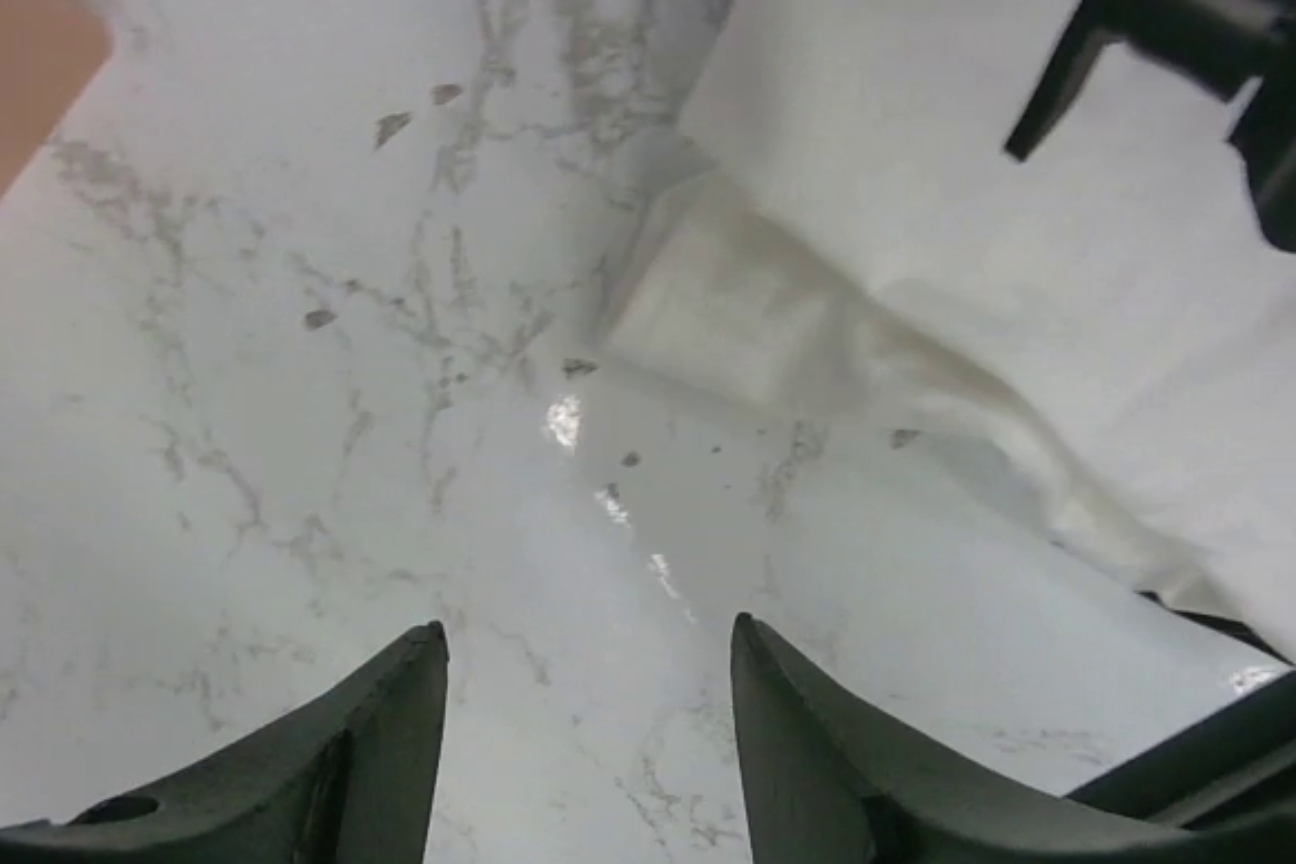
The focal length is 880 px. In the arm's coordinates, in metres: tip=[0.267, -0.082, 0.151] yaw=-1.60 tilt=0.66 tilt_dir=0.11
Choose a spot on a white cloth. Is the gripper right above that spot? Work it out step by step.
White cloth: pixel (1081, 306)
Where the gripper would land: (639, 493)
Error right in the picture: about 0.111 m
Error up in the picture: about 0.058 m
Picture right, in the arm's axes = (cos(yaw), sin(yaw)) = (cos(-1.60), sin(-1.60)) = (-0.029, -1.000)
Picture up, in the arm's axes = (-sin(yaw), cos(yaw)) = (1.000, -0.029)
Move = error right * picture right + error up * picture up = 0.111 * (-0.029, -1.000) + 0.058 * (1.000, -0.029) = (0.055, -0.113) m
New position = tip + move = (0.267, -0.082) + (0.055, -0.113) = (0.322, -0.195) m
Distance to move = sqrt(0.055^2 + (-0.113)^2) = 0.126 m
Lined up (within 0.02 m)? 0.126 >= 0.02, so no
